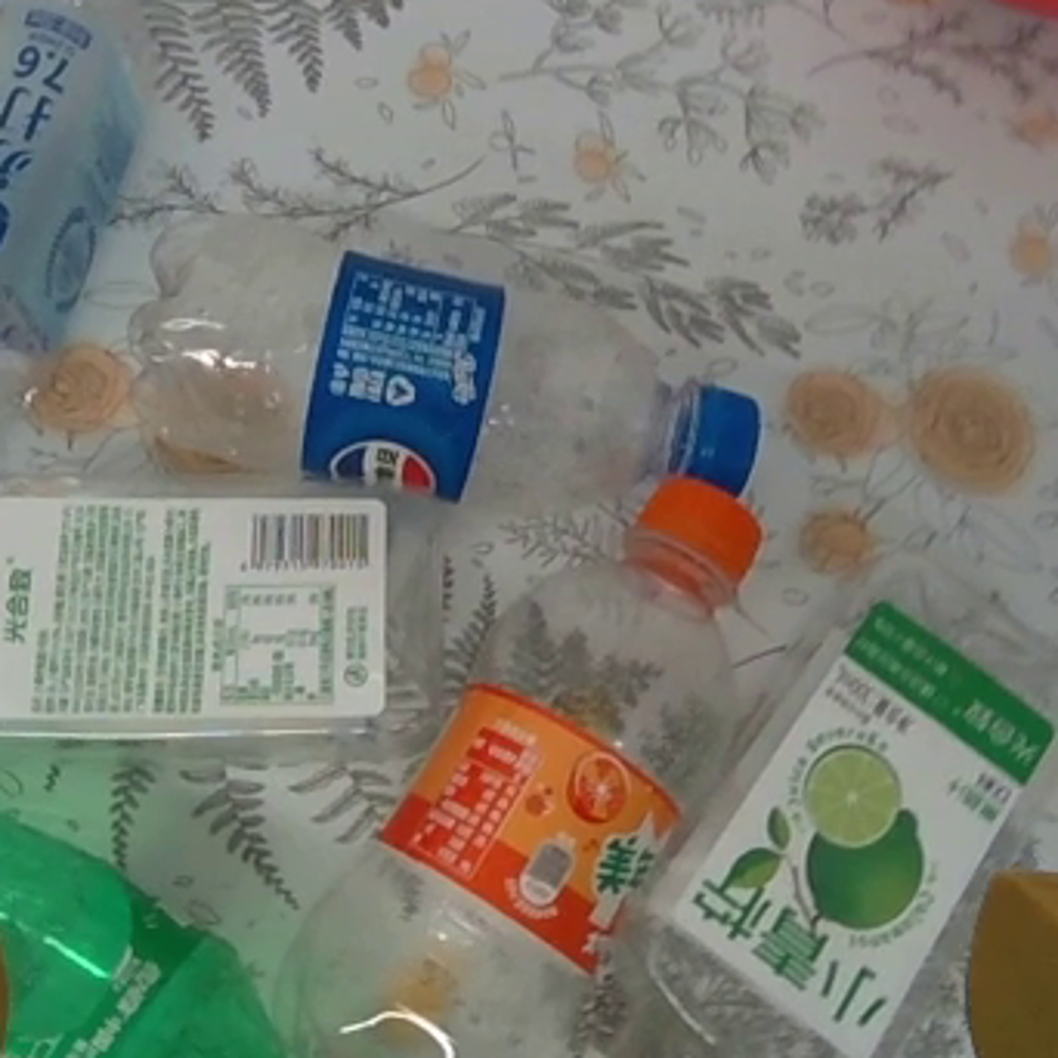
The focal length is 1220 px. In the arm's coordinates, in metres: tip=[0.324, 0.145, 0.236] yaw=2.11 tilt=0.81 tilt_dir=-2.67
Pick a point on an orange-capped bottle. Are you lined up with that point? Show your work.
Orange-capped bottle: pixel (524, 855)
Where the gripper would land if it went straight down: (433, 938)
Error right in the image: about 0.019 m
Error up in the image: about 0.016 m
Image right, in the arm's axes = (cos(yaw), sin(yaw)) = (cos(2.11), sin(2.11)) = (-0.513, 0.858)
Image up, in the arm's axes = (-sin(yaw), cos(yaw)) = (-0.858, -0.513)
Move = error right * image right + error up * image up = 0.019 * (-0.513, 0.858) + 0.016 * (-0.858, -0.513) = (-0.023, 0.008) m
Goal = tip + move = (0.324, 0.145) + (-0.023, 0.008) = (0.301, 0.153) m
Length of the move = sqrt((-0.023)^2 + 0.008^2) = 0.024 m
Lined up (within 0.02 m)? 0.024 >= 0.02, so no
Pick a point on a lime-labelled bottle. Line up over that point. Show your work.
Lime-labelled bottle: pixel (849, 839)
Where the gripper would land if it went straight down: (433, 938)
Error right in the image: about 0.095 m
Error up in the image: about 0.020 m
Image right, in the arm's axes = (cos(yaw), sin(yaw)) = (cos(2.11), sin(2.11)) = (-0.513, 0.858)
Image up, in the arm's axes = (-sin(yaw), cos(yaw)) = (-0.858, -0.513)
Move = error right * image right + error up * image up = 0.095 * (-0.513, 0.858) + 0.020 * (-0.858, -0.513) = (-0.066, 0.071) m
Goal = tip + move = (0.324, 0.145) + (-0.066, 0.071) = (0.258, 0.216) m
Length of the move = sqrt((-0.066)^2 + 0.071^2) = 0.097 m
Lined up before moving (within 0.02 m)? 0.097 >= 0.02, so no
